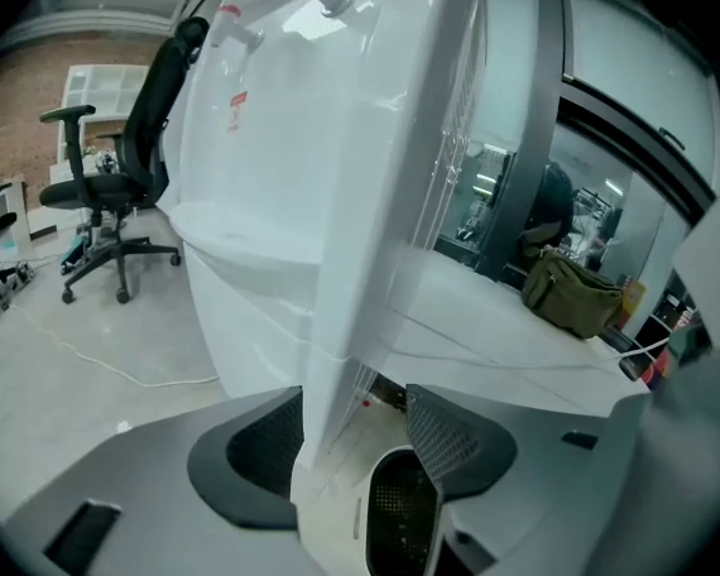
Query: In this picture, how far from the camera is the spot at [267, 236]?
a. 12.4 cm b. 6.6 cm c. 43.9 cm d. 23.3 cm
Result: a
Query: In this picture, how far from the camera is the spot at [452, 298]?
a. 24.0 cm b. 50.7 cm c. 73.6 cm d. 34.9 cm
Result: d
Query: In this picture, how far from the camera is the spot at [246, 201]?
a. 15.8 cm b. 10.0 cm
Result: a
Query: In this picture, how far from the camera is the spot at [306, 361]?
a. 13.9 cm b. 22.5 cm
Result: a
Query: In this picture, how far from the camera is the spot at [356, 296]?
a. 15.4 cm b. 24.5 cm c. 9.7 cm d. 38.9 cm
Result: c
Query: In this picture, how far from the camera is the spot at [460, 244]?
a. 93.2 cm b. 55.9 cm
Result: b
